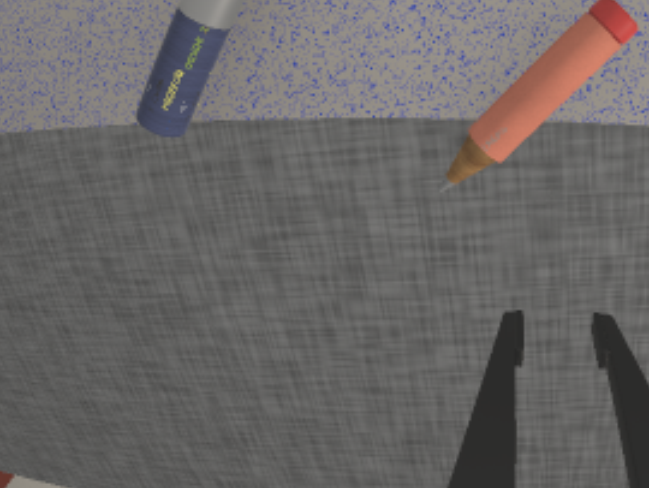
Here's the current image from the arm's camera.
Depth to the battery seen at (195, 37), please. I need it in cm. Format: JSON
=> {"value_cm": 19}
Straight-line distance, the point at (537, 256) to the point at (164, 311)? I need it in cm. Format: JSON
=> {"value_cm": 17}
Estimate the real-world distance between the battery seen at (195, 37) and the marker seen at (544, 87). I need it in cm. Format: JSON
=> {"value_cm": 11}
